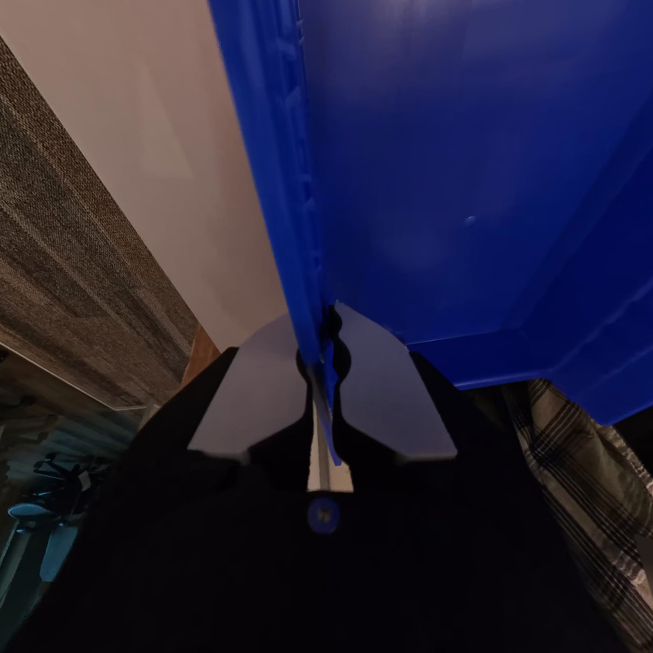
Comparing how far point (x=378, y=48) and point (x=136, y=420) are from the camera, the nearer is point (x=378, y=48).
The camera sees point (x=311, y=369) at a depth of 105 millimetres.
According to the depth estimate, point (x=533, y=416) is 476 millimetres from the camera.
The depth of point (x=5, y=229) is 930 millimetres.
